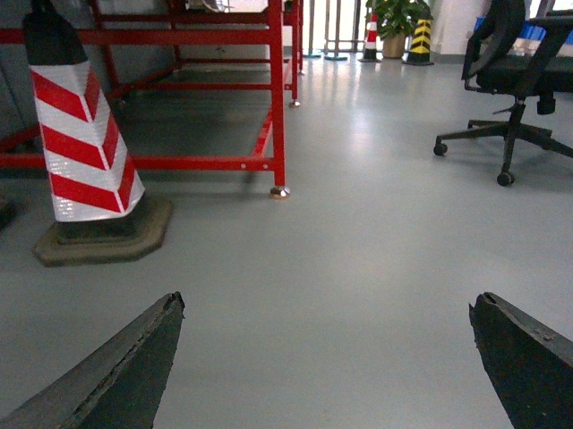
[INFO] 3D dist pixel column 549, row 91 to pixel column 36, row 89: 1.71 metres
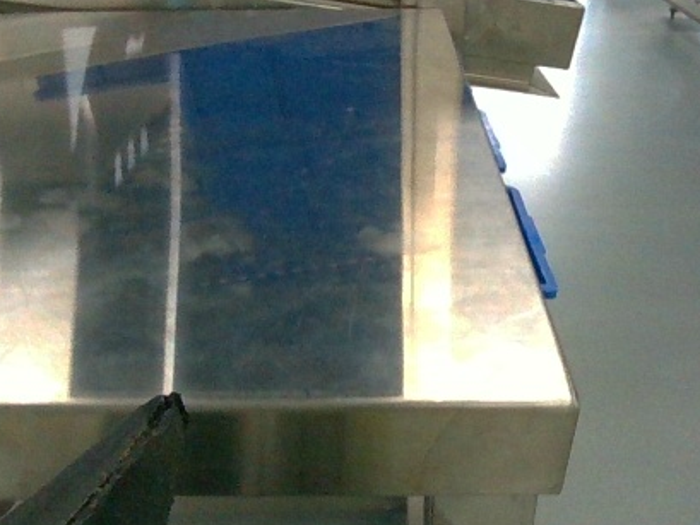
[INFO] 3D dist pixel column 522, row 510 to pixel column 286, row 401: 0.14 metres
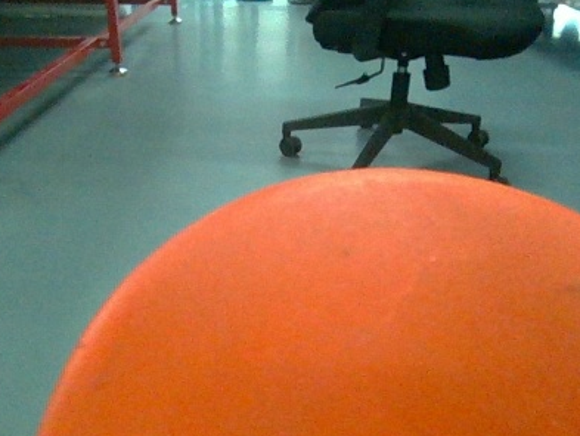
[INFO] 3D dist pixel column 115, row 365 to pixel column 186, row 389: 0.01 metres
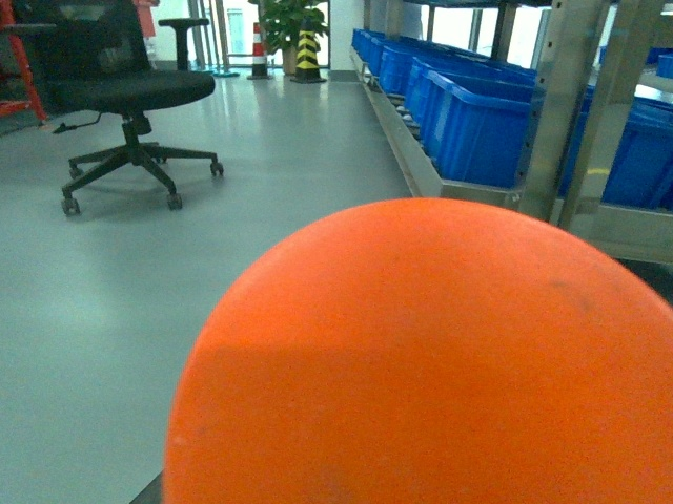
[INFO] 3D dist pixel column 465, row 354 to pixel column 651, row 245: 0.99 metres
